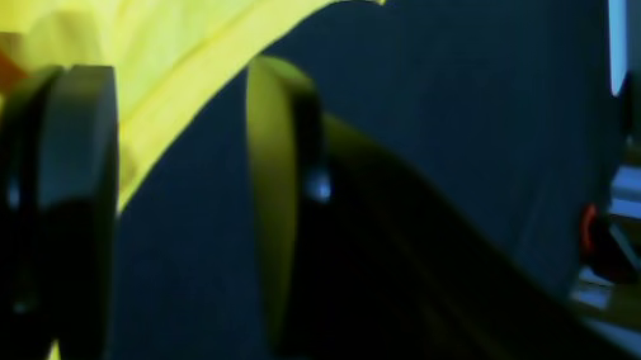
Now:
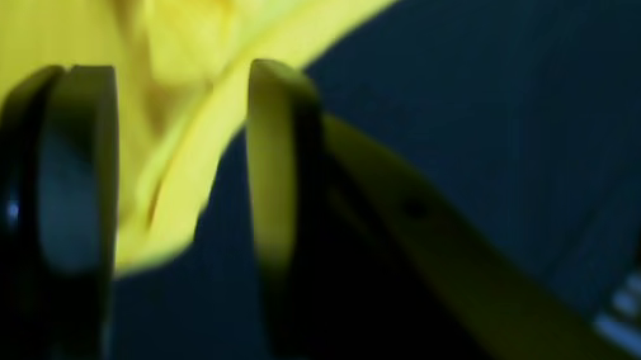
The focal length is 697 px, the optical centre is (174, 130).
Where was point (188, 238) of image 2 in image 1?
hidden
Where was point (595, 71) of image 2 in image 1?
[481, 84]
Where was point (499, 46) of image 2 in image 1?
[376, 77]
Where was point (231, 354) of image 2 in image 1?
out of view
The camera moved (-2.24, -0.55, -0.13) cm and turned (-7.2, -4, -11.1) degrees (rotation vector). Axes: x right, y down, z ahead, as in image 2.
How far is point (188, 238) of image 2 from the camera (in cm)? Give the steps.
Same point in image 1: hidden, so can't triangulate
Estimated depth ~ 20.8 cm
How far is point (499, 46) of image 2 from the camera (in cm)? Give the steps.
Same point in image 1: (376, 77)
Lens distortion: small
Without the rotation = (376, 77) rotated by (7.2, 4, 11.1) degrees = (448, 32)
Disparity in x = 448 - 499 = -51 px
Pixels from centre = 448 - 174 = 274 px
Depth = (focal length * move right - pixels from centre * move ahead) / disparity = (697 * (-2.24) - 274 * (-0.13)) / (-51) = (-1561.28 - (-35.62)) / (-51) = -1525.66 / (-51) = 29.9 cm
